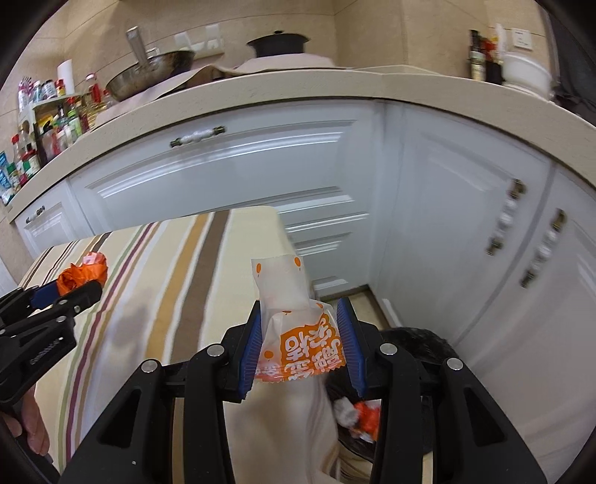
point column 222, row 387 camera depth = 6.2 cm
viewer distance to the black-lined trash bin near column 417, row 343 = 40.0 cm
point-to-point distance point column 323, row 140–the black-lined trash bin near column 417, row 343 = 48.0 cm
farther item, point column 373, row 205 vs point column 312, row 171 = point column 373, row 205
